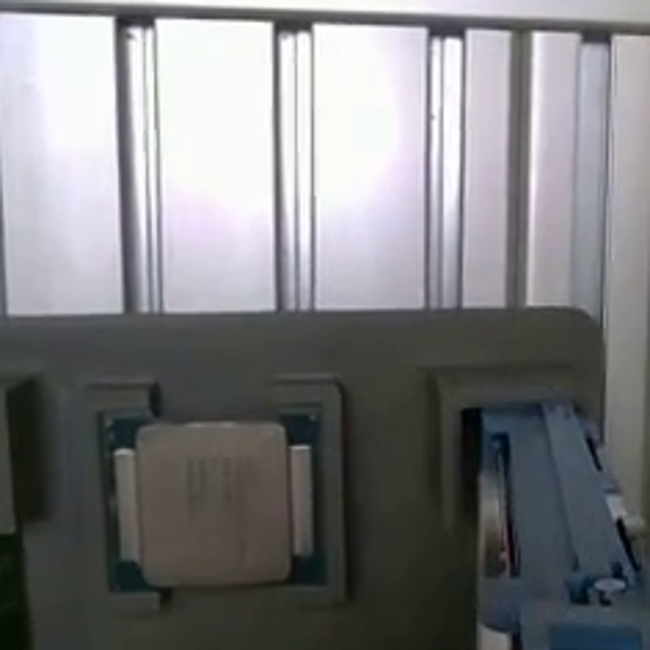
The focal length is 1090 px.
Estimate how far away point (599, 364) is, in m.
0.30
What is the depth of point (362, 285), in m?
0.29
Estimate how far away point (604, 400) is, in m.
0.30
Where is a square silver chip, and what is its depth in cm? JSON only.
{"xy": [213, 480], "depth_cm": 27.2}
